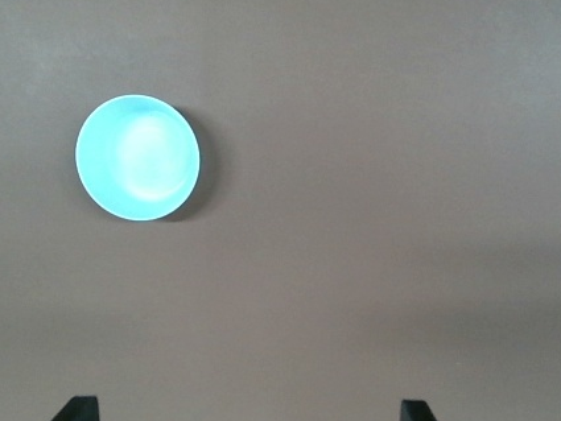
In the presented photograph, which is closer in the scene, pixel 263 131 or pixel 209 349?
pixel 263 131

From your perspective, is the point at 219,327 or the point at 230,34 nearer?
the point at 230,34

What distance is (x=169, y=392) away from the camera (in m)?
0.568

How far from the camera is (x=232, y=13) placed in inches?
19.99

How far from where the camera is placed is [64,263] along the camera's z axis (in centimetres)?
55.1

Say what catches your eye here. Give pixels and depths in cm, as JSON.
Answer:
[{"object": "blue bowl", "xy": [140, 157], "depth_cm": 52.8}]

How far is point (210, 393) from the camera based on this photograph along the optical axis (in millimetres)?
566

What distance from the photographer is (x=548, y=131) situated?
0.511m

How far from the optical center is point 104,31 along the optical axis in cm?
51.5

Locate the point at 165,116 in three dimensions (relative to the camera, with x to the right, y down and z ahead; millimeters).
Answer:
(-116, -94, 519)

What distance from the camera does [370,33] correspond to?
19.89 inches

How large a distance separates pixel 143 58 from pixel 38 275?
25.7 cm

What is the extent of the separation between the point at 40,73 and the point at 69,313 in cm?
25.5

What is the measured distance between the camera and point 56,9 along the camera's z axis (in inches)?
20.21

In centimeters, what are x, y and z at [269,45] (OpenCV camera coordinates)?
(-1.0, -16.3, 51.1)

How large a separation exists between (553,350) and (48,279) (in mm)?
554

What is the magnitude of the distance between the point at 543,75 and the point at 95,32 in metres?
0.447

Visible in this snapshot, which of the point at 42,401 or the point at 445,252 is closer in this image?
the point at 445,252
